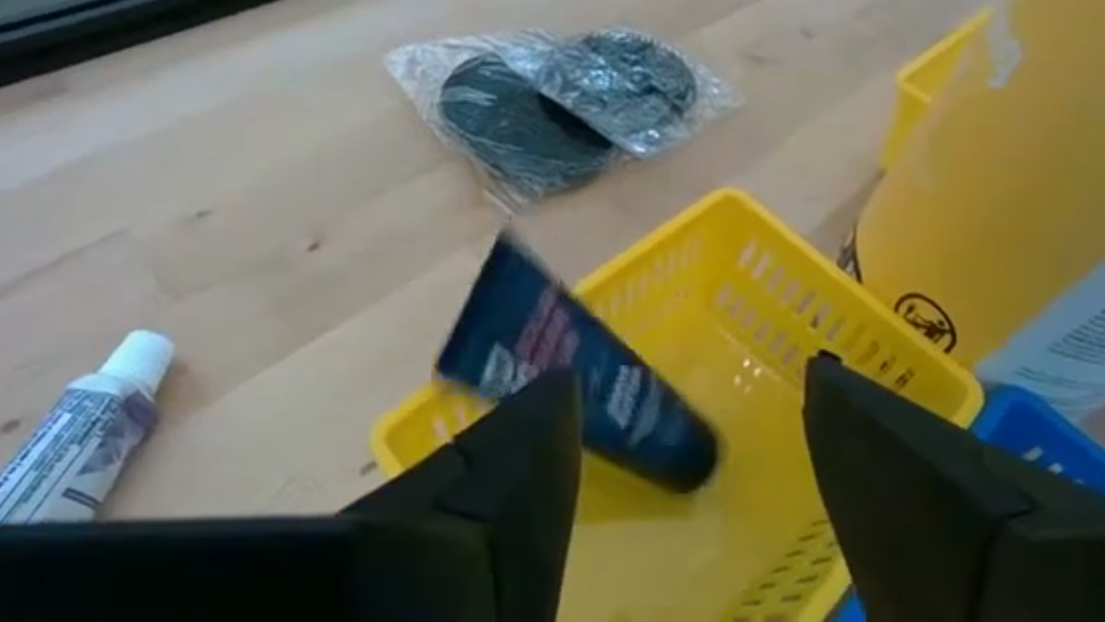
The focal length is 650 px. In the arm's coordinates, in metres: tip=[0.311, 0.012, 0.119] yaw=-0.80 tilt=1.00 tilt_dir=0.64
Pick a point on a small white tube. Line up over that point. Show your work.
Small white tube: at (51, 488)
Going straight down, the gripper lands at: (586, 558)
Gap right in the image ≈ -0.158 m
Gap up in the image ≈ 0.010 m
Image right, in the arm's axes = (cos(yaw), sin(yaw)) = (cos(-0.80), sin(-0.80)) = (0.697, -0.717)
Image up, in the arm's axes = (-sin(yaw), cos(yaw)) = (0.717, 0.697)
Move = gap right × image right + gap up × image up = -0.158 × (0.697, -0.717) + 0.010 × (0.717, 0.697) = (-0.103, 0.120) m
Goal = tip + move = (0.311, 0.012) + (-0.103, 0.120) = (0.208, 0.132) m
Distance to move = √((-0.103)² + 0.120²) = 0.158 m
Lined up to begin with (within 0.02 m)? 0.158 ≥ 0.02, so no
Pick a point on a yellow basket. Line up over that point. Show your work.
Yellow basket: at (724, 297)
Going straight down, the gripper lands at: (586, 558)
Gap right in the image ≈ 0.050 m
Gap up in the image ≈ 0.095 m
Image right, in the arm's axes = (cos(yaw), sin(yaw)) = (cos(-0.80), sin(-0.80)) = (0.697, -0.717)
Image up, in the arm's axes = (-sin(yaw), cos(yaw)) = (0.717, 0.697)
Move = gap right × image right + gap up × image up = 0.050 × (0.697, -0.717) + 0.095 × (0.717, 0.697) = (0.103, 0.030) m
Goal = tip + move = (0.311, 0.012) + (0.103, 0.030) = (0.414, 0.042) m
Distance to move = √(0.103² + 0.030²) = 0.107 m
Lined up to begin with (within 0.02 m)? 0.107 ≥ 0.02, so no
